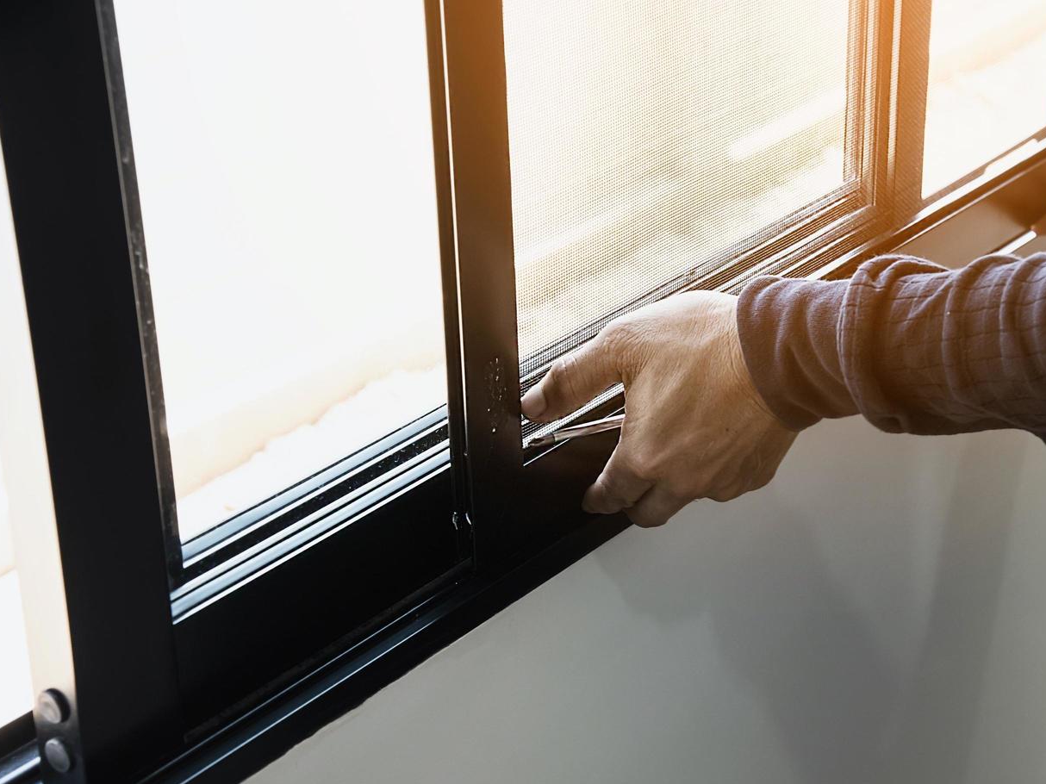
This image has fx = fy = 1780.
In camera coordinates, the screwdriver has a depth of 100 centimeters.
